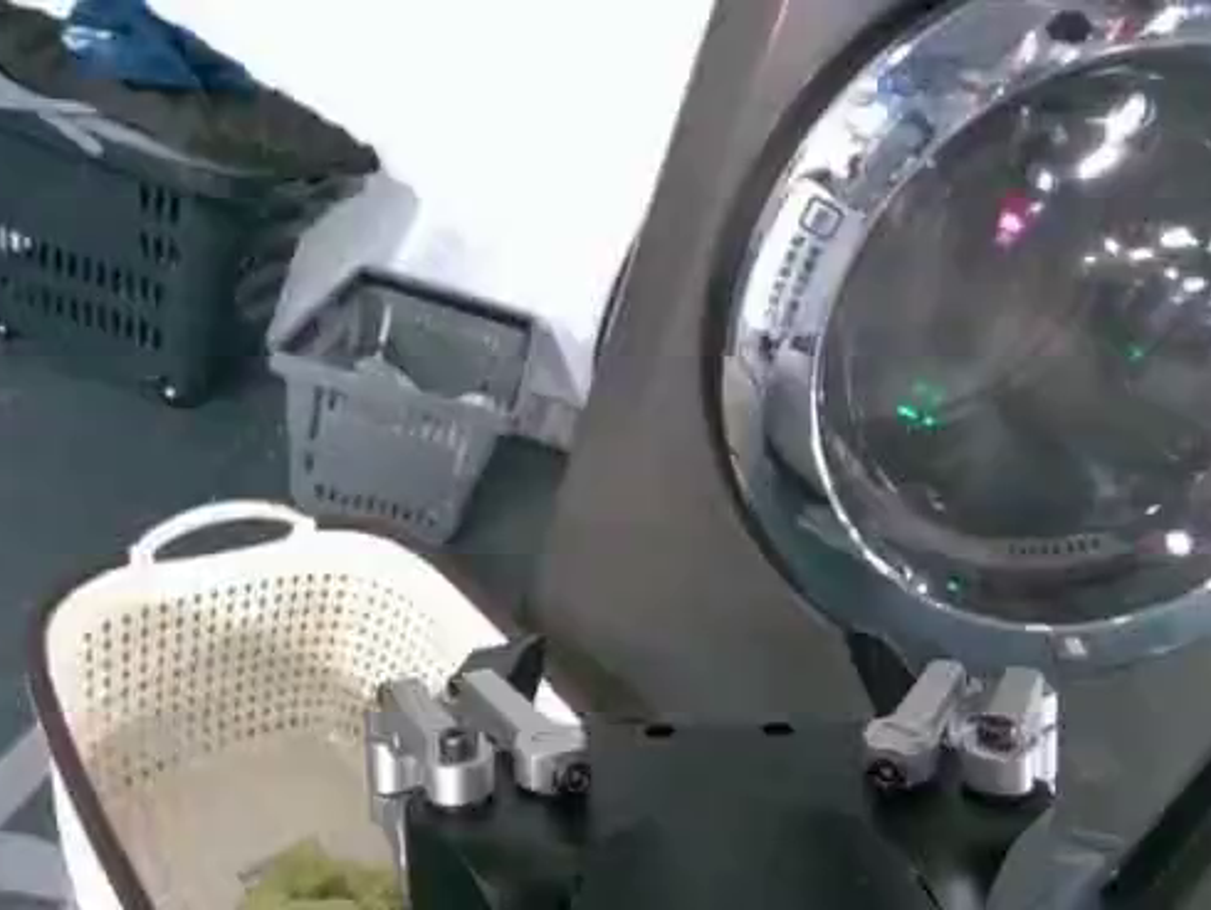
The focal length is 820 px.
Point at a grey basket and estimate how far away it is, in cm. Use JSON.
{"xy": [453, 342], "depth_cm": 125.9}
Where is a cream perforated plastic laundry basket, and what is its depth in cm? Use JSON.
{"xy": [216, 659], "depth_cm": 64.0}
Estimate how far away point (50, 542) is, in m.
0.82
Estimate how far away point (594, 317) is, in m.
1.31
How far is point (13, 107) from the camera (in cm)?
88.9
